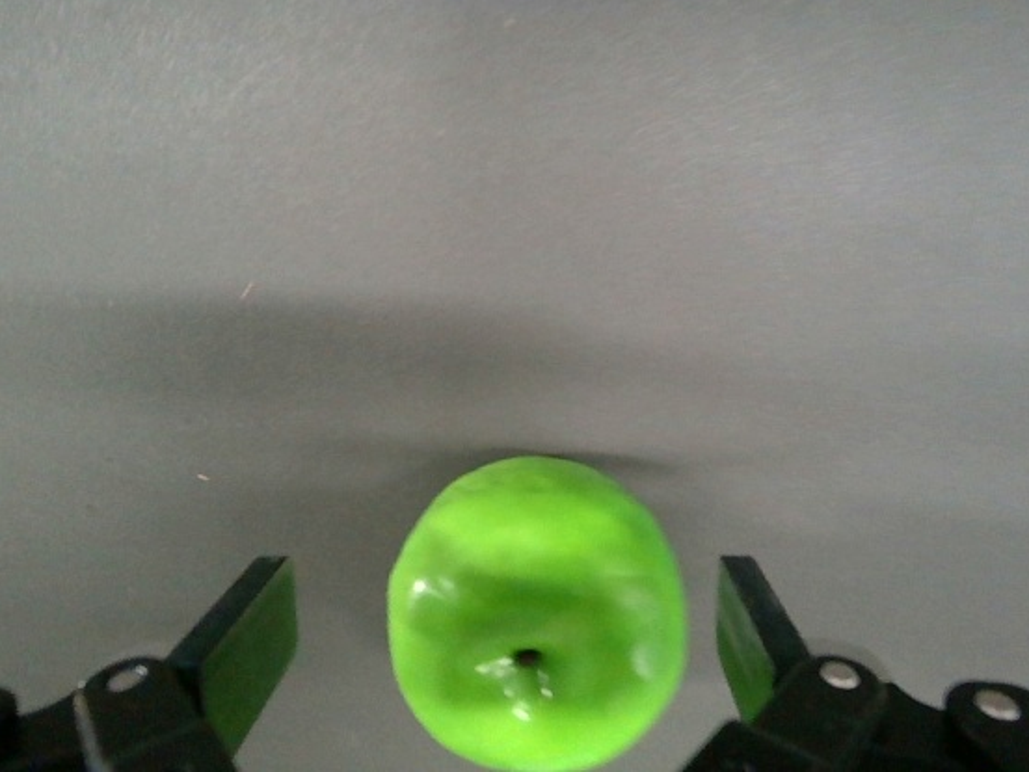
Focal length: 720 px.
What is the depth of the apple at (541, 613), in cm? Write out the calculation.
Actual size ~ 7.1 cm
Edge pixels: (389, 613), (685, 613)
Size in the image = 685 - 389 = 296 px
Distance from the camera = focal length * actual size / size in the image = 720 * 7.1 / 296 = 17.3 cm
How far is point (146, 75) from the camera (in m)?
0.21
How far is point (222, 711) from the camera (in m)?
0.12
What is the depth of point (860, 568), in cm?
23.3
